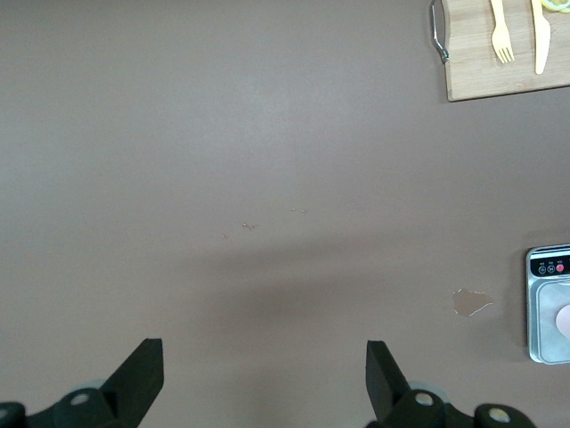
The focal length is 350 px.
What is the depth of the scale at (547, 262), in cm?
58.6
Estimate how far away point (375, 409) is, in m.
0.135
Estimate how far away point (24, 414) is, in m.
0.099
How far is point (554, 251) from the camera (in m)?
0.558
